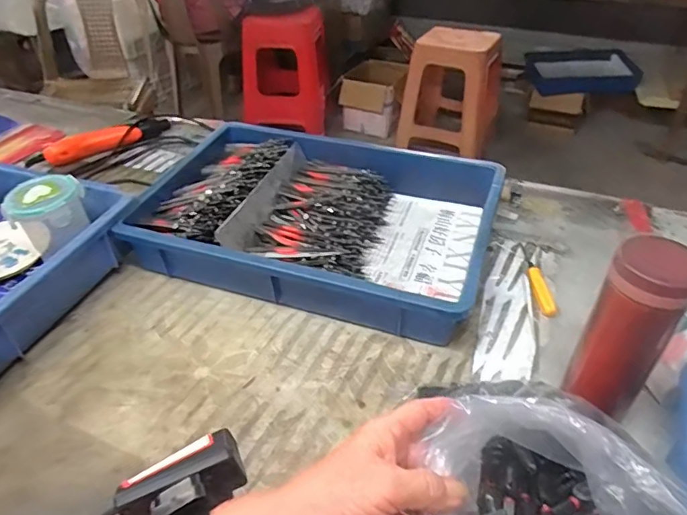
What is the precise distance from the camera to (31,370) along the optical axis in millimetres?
521

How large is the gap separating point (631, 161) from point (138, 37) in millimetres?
2041

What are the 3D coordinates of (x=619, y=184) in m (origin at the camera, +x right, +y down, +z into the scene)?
(1.172, -0.310, 2.143)

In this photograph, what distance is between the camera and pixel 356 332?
56.4 cm

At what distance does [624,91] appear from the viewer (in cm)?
212.9

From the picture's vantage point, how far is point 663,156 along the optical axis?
6.875 ft

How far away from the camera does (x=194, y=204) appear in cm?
60.4

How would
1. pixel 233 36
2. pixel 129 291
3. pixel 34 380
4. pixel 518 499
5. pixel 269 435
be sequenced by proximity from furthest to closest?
pixel 233 36 → pixel 129 291 → pixel 34 380 → pixel 269 435 → pixel 518 499

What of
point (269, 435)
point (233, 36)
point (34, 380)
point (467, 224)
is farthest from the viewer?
point (233, 36)

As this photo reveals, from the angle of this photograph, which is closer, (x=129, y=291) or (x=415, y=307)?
(x=415, y=307)

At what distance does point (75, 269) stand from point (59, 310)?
0.046 m

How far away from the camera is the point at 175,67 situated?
221.0 centimetres

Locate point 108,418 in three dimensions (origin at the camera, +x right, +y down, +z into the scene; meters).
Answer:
(-0.224, 0.154, 0.480)

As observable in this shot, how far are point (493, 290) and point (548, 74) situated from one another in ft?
6.227

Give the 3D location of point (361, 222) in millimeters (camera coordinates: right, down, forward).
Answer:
(23, -45, 646)

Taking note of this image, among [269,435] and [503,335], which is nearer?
[269,435]

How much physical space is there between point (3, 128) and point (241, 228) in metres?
0.650

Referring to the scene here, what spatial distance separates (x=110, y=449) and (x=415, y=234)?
0.433 metres

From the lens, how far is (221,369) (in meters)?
0.524

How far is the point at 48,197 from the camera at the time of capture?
57.5 cm

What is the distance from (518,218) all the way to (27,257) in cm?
65.5

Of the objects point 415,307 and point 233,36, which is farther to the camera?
point 233,36

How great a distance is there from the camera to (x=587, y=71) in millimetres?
2152
